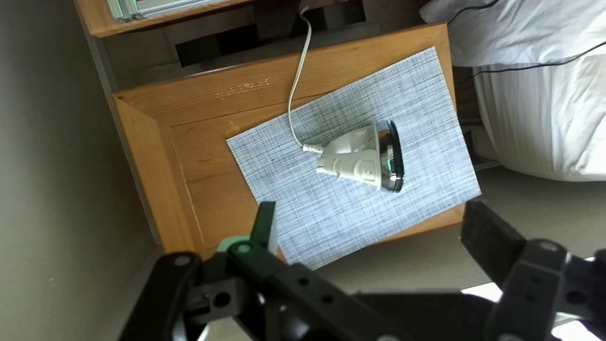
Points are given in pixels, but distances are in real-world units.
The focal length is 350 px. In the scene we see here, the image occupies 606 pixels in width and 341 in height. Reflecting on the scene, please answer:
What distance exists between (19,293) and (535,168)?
1157 mm

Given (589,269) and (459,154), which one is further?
(459,154)

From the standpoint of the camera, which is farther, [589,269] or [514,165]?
[514,165]

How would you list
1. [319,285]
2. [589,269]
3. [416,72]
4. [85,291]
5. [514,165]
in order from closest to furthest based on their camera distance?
1. [319,285]
2. [589,269]
3. [416,72]
4. [85,291]
5. [514,165]

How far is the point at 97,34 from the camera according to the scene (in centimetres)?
55.2

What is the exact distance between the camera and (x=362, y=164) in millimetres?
500

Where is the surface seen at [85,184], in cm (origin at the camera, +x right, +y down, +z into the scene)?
(-58.0, 3.2, 91.8)

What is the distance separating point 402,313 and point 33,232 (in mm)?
838

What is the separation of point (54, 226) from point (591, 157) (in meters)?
1.188

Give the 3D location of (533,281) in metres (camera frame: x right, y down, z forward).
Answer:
(0.060, 0.029, 0.092)

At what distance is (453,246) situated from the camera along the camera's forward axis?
31.42 inches

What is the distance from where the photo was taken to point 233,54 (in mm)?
1134

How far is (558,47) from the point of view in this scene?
71.8 centimetres

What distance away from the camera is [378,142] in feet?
1.676

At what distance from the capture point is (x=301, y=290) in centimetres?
8.8

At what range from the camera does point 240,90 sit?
2.178 ft

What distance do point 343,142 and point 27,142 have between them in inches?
26.16
